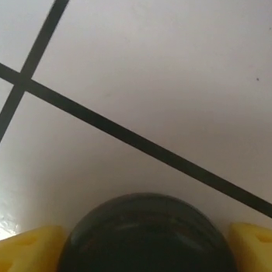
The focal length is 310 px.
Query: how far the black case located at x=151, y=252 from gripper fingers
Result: 0.6 inches.
